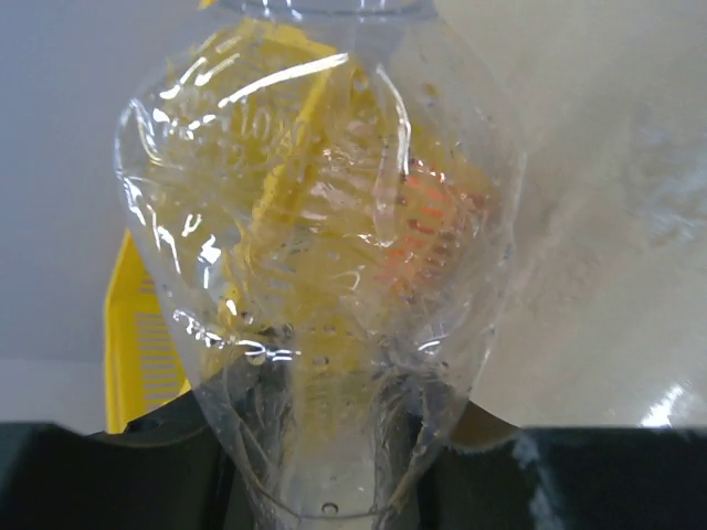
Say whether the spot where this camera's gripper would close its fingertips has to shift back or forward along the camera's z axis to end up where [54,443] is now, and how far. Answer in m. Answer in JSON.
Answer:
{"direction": "back", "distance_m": 0.113}

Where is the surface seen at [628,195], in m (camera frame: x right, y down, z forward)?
(0.212, -0.058, 0.338)

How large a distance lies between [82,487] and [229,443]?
0.035m

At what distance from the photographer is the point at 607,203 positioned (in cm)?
35.0

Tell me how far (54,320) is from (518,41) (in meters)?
0.695

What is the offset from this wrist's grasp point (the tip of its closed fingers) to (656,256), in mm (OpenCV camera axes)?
(226, -33, 166)

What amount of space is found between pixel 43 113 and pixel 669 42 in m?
0.605

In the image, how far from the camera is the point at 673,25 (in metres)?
0.336

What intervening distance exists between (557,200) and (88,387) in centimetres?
63.8

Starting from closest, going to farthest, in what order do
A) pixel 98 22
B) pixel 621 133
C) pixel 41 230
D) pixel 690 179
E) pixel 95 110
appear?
pixel 690 179, pixel 621 133, pixel 98 22, pixel 95 110, pixel 41 230

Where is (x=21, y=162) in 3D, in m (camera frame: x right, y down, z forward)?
(-0.385, -0.120, 0.483)

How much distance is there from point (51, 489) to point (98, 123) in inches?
22.30

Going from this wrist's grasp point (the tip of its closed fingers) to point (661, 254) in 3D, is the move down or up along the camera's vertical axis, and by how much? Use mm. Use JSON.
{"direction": "up", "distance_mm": 35}

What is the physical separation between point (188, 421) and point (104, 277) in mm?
623

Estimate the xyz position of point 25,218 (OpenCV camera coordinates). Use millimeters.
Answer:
(-406, -61, 516)

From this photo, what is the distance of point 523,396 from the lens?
0.375 metres

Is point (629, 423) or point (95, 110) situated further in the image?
point (95, 110)

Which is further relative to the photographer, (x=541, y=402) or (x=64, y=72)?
(x=64, y=72)

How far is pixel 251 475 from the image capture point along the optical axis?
0.088 meters

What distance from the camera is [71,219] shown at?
21.21 inches

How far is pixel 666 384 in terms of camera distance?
11.60 inches

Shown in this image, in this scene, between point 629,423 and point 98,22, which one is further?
point 98,22

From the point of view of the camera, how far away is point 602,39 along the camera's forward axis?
14.92 inches

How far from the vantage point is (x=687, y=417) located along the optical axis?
0.925 feet

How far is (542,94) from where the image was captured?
41.5 centimetres

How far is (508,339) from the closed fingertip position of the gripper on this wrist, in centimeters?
29.0

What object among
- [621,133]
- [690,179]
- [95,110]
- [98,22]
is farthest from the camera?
[95,110]
